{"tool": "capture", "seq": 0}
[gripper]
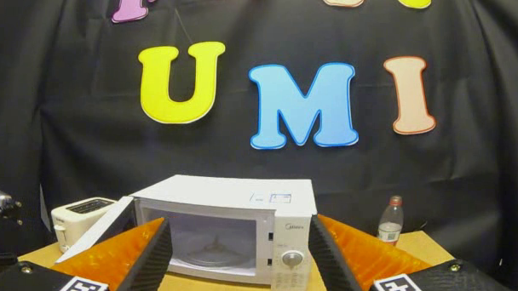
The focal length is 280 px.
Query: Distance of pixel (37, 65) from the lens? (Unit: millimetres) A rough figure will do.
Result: around 834 mm
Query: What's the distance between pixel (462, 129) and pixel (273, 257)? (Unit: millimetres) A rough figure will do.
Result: around 811 mm
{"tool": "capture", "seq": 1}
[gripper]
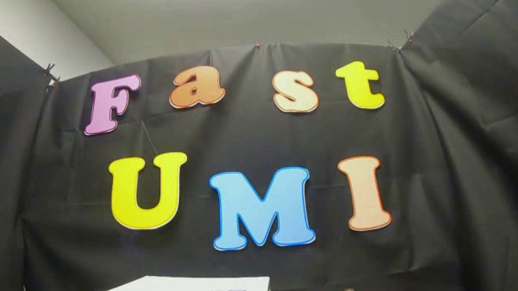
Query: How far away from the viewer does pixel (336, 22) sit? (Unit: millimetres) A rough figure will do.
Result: around 2295 mm
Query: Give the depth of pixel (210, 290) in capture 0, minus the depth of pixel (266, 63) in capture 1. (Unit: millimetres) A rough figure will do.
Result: -647 mm
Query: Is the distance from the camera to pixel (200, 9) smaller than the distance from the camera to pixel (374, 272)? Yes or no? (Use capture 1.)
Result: no
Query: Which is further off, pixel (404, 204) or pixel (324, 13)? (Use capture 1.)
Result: pixel (324, 13)
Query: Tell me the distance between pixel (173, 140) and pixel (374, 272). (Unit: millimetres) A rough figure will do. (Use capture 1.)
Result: around 920 mm
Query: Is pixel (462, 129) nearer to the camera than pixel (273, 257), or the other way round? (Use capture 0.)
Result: pixel (273, 257)
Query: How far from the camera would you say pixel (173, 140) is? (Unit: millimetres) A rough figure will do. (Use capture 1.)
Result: around 1001 mm
